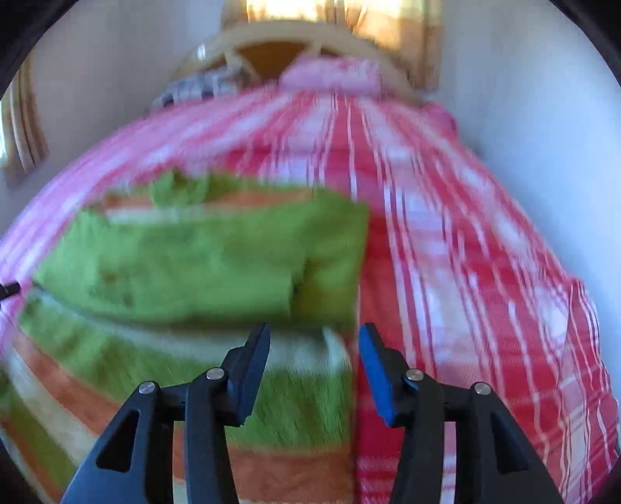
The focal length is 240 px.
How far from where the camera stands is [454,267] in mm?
202

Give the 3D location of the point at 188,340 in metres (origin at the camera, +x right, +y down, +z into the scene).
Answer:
(-0.083, 0.049, 0.138)

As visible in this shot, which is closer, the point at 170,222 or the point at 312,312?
the point at 312,312

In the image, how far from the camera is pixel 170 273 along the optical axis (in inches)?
6.49

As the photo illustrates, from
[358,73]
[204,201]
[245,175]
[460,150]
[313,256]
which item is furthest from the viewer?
[358,73]

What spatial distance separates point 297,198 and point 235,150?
20.2 cm

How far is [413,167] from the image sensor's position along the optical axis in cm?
34.1

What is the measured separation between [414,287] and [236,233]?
6.29 inches

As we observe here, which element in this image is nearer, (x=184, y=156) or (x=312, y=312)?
(x=312, y=312)

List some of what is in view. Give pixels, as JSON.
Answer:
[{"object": "white wall", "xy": [543, 116]}]

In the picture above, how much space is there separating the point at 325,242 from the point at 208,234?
0.105 meters

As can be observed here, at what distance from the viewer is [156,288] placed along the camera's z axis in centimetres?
15.3

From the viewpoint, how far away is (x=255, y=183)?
28.3cm

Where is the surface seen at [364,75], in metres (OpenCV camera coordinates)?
(0.256, -0.944, 0.870)

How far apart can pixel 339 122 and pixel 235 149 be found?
31.0cm

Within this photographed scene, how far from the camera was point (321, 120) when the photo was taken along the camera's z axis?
530mm

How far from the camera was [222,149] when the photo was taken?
1.199 ft

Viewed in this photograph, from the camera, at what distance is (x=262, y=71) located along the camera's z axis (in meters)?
1.160
